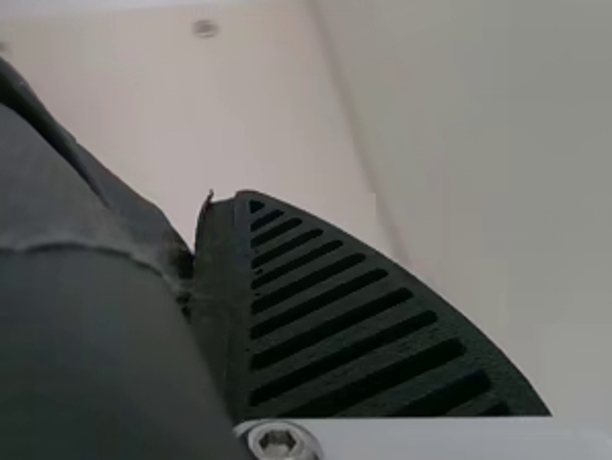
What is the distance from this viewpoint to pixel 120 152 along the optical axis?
0.497 meters

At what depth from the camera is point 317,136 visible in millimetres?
551

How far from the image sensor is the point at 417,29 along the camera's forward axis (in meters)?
0.479

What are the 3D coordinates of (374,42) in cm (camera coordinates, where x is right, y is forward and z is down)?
(4.4, 52.0, -12.2)

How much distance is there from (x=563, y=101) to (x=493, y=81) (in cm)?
4.9

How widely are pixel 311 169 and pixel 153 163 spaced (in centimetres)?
10.7

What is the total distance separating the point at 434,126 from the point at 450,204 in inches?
1.86

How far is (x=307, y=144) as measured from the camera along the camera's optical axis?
546mm

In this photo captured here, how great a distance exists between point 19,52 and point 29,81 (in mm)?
21

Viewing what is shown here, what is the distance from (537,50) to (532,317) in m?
0.140

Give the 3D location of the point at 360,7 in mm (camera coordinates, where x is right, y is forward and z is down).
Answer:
(36, 528, -147)

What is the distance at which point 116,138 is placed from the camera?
499 mm

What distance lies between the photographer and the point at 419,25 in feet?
1.563

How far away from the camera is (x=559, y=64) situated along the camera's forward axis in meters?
0.390

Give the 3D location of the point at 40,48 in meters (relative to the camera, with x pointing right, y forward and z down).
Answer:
(-0.170, 0.499, -0.116)

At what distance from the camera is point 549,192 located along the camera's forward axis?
1.357 ft

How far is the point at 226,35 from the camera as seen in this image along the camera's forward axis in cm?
55.1

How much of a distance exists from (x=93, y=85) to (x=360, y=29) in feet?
0.588
